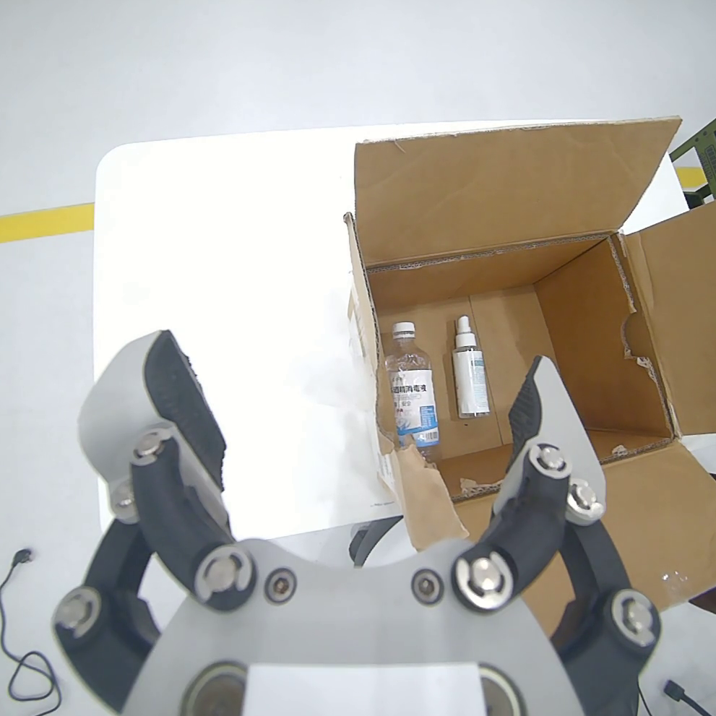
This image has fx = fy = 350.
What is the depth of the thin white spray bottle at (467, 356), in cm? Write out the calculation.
Actual size: about 14.0 cm
Edges: (463, 315), (475, 417)
Apparent size = sqrt((475 - 463)^2 + (417 - 315)^2) = 103 px
Depth = focal length * actual size / apparent size = 350 * 14.0 / 103 = 47.6 cm
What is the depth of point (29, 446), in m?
0.97
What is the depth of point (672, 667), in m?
1.00
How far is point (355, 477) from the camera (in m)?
0.46
